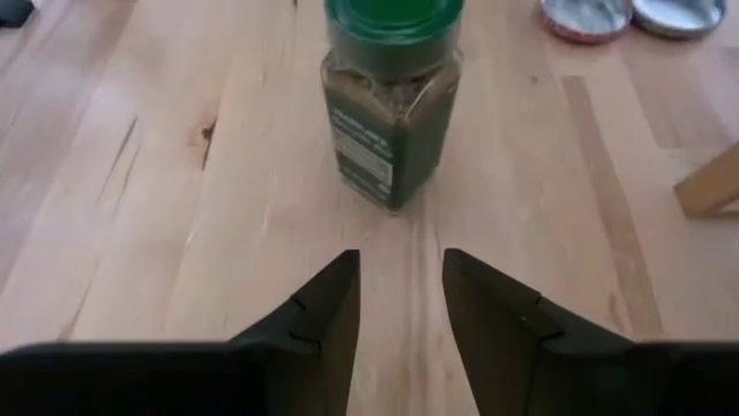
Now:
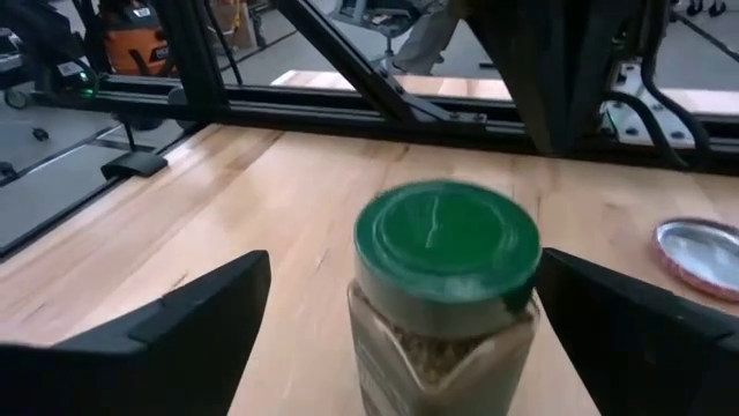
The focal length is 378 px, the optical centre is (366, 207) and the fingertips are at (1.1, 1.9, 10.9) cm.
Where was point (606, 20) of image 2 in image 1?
out of view
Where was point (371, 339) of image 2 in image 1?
[349, 100]
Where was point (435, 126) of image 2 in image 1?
out of view
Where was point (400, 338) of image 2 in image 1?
[373, 91]
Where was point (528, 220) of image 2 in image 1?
out of view
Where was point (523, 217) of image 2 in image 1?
out of view
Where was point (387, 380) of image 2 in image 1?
[364, 129]
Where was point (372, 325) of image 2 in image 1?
[348, 89]
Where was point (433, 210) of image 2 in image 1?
out of view
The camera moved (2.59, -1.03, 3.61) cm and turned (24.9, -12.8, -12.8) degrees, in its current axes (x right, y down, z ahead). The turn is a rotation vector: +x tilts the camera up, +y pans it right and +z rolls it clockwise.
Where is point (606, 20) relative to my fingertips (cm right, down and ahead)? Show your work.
Same point in image 1: out of view, so can't triangulate
Depth by eye ≈ 13.7 cm
Right of the camera ≈ 8.8 cm
Down from the camera ≈ -6.9 cm
Offset = (right, down, depth) − fingertips = (8.8, -6.9, 13.7) − (1.1, 1.9, 10.9) = (7.7, -8.8, 2.8) cm
Is that point where the fingertips would close? no
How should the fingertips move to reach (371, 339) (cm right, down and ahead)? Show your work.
Same point in image 1: (349, 100)
Lens distortion: small
Corrected for the turn = (349, 100) rotated by (-24.9, 12.8, 12.8) degrees = (440, 275)
Shift in x = 440 − 371 = 69 px
Pixels from centre = 440 − 366 = 74 px
Depth = (focal length × move right − pixels from centre × move ahead) / shift = (378 × 2.59 − 74 × 3.61) / 69 = (979.02 − 267.14) / 69 = 711.88 / 69 = 10.3 cm
Right of the camera = (x − centre x) × depth / focal length = (371 − 366) × 10.3 / 378 = 0.1 cm
Down from the camera = (y − centre y) × depth / focal length = (339 − 207) × 10.3 / 378 = 3.6 cm
Offset = (right, down, depth) − fingertips = (0.1, 3.6, 10.3) − (1.1, 1.9, 10.9) = (-1.0, 1.7, -0.6) cm
Is that point where the fingertips would close? maybe
